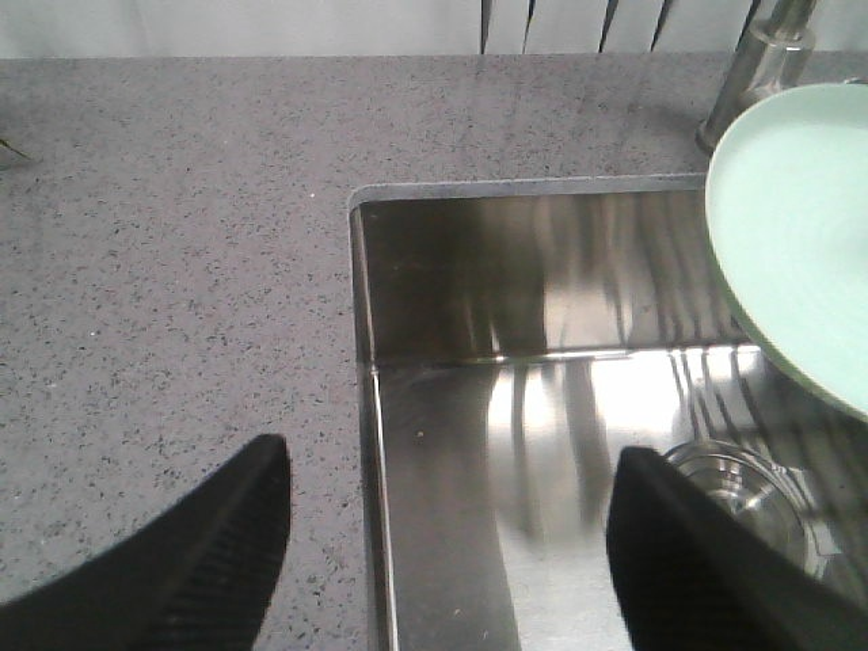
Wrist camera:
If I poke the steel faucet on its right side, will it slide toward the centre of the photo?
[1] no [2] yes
2
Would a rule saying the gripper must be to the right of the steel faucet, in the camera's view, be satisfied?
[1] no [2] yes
1
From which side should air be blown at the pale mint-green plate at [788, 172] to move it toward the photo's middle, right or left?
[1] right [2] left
1
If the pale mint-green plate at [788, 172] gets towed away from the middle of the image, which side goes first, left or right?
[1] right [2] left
1
